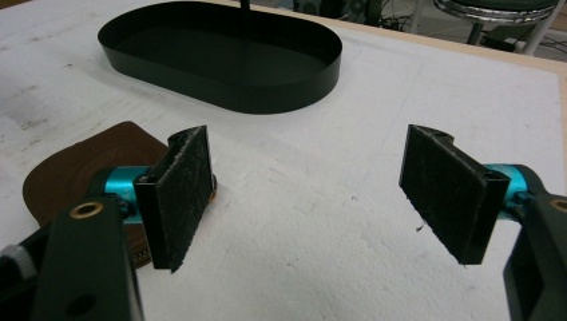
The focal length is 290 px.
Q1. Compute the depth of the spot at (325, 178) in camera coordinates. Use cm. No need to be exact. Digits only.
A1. 21

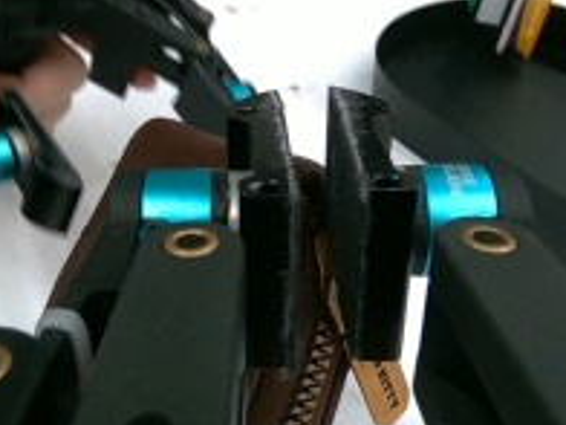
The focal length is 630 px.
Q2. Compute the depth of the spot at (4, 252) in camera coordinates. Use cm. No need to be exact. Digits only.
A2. 27

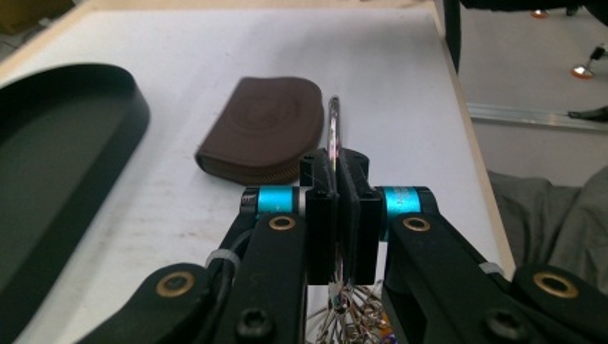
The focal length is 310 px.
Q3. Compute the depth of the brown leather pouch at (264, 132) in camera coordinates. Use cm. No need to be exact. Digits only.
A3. 23

